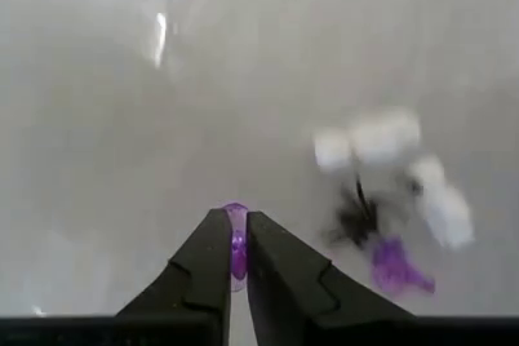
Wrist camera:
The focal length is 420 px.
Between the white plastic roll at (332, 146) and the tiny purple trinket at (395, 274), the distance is 66 millimeters.
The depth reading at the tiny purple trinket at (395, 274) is 165 millimeters.
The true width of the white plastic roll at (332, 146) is 12 millimeters.
